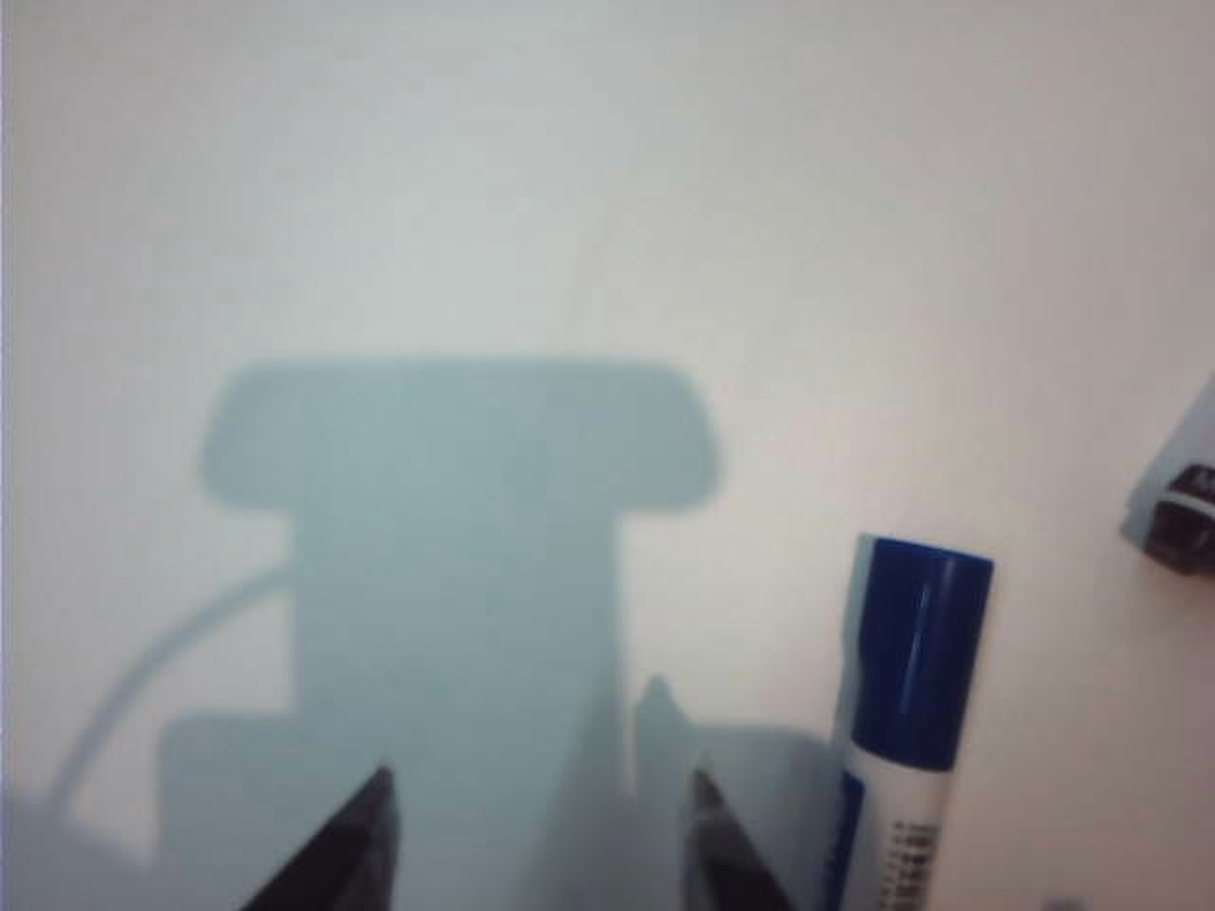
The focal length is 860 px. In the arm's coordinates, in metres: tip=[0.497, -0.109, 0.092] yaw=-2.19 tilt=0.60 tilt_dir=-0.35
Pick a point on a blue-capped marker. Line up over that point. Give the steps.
Blue-capped marker: pixel (925, 593)
Where the gripper would land: (616, 709)
Gap right in the picture ≈ 0.047 m
Gap up in the picture ≈ 0.022 m
Picture right, in the arm's axes = (cos(yaw), sin(yaw)) = (cos(-2.19), sin(-2.19)) = (-0.580, -0.814)
Picture up, in the arm's axes = (-sin(yaw), cos(yaw)) = (0.814, -0.580)
Move = gap right × picture right + gap up × picture up = 0.047 × (-0.580, -0.814) + 0.022 × (0.814, -0.580) = (-0.009, -0.051) m
Target = tip + move = (0.497, -0.109) + (-0.009, -0.051) = (0.488, -0.160) m
Distance to move = √((-0.009)² + (-0.051)²) = 0.052 m
Lined up before the move (within 0.02 m)? 0.052 ≥ 0.02, so no
